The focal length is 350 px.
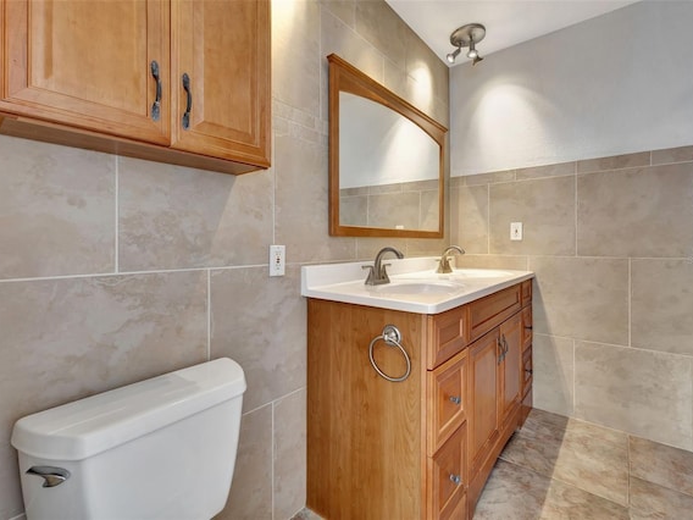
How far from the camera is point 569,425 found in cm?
207

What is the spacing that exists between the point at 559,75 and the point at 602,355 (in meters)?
1.71

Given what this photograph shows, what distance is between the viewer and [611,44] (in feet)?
6.54

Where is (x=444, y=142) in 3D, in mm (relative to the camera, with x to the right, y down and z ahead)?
(691, -832, 2461)

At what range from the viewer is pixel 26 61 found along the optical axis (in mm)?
571

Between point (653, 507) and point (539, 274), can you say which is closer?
point (653, 507)

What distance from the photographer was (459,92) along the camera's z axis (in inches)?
99.0

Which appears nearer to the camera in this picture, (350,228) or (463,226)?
(350,228)

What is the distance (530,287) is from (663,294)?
0.62m

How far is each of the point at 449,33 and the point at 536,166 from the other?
3.23ft

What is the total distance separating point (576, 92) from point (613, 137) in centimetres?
35

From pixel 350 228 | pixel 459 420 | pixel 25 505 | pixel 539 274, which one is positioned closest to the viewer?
pixel 25 505

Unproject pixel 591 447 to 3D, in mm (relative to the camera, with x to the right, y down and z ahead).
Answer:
(1293, 992, 1858)

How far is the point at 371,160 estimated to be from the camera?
1752 mm

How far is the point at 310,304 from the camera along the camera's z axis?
1393mm

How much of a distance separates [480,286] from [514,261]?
3.43 feet

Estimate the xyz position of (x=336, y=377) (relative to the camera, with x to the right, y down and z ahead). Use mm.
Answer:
(-41, 446, 1313)

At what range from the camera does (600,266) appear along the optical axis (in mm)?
2030

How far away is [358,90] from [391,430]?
56.7 inches

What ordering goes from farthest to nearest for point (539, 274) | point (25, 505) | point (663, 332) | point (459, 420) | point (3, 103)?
1. point (539, 274)
2. point (663, 332)
3. point (459, 420)
4. point (25, 505)
5. point (3, 103)

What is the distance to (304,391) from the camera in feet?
4.61

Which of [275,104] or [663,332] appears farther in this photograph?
[663,332]

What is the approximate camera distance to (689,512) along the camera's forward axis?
1.43m
